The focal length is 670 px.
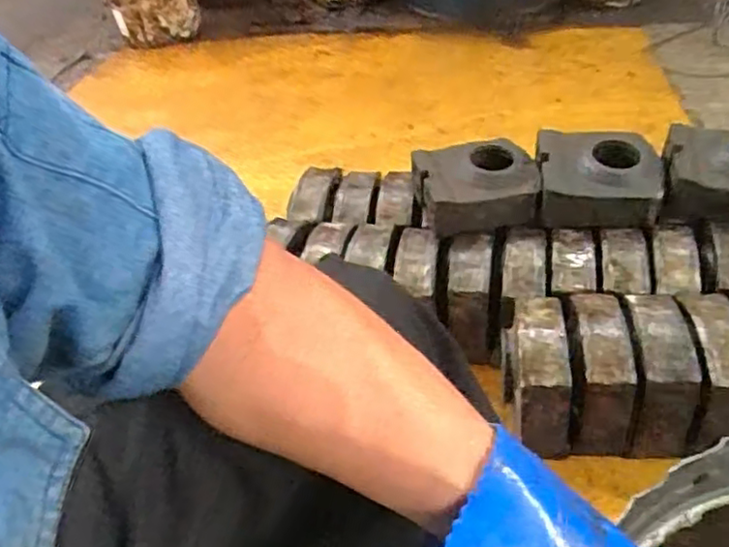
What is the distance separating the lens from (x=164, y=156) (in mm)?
328

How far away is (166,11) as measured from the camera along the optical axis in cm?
239.3

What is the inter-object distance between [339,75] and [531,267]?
128.8 centimetres

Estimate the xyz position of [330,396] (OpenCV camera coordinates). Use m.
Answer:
(-0.015, 0.058, 0.321)

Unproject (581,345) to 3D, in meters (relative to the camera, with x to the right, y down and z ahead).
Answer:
(0.291, 0.095, 0.876)

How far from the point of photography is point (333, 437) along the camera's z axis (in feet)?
1.057

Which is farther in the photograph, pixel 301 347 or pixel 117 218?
pixel 301 347

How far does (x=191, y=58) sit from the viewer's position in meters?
2.370

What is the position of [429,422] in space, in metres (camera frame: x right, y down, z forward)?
(0.032, 0.072, 0.325)

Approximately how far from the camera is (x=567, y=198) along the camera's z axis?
1020 mm

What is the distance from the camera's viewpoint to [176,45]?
96.08 inches

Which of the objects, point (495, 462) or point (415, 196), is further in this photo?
point (415, 196)

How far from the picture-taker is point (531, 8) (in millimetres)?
2320

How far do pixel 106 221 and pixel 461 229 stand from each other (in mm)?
838

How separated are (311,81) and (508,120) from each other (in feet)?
2.361

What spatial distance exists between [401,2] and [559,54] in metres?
0.793

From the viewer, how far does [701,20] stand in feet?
6.433

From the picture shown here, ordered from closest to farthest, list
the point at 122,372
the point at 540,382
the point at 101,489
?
1. the point at 122,372
2. the point at 101,489
3. the point at 540,382

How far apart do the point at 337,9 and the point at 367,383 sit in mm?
2428

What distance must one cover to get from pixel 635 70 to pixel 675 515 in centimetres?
163.7

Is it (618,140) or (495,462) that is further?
(618,140)

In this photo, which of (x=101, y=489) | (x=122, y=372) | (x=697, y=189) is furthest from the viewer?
(x=697, y=189)

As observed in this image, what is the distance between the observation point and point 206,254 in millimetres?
306
